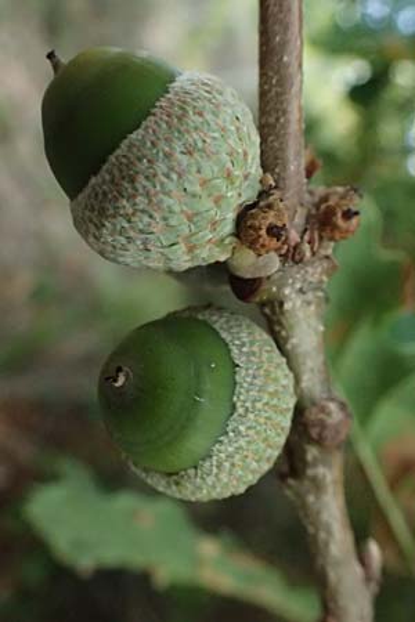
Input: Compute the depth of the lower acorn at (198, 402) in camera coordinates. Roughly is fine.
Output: 12 cm
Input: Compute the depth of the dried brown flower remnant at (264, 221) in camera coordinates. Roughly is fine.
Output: 12 cm
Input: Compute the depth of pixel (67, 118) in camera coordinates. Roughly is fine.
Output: 12 cm
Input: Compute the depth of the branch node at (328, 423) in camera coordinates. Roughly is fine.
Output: 13 cm
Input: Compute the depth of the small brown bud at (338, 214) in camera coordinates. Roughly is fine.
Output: 12 cm
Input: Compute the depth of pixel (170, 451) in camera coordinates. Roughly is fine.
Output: 12 cm
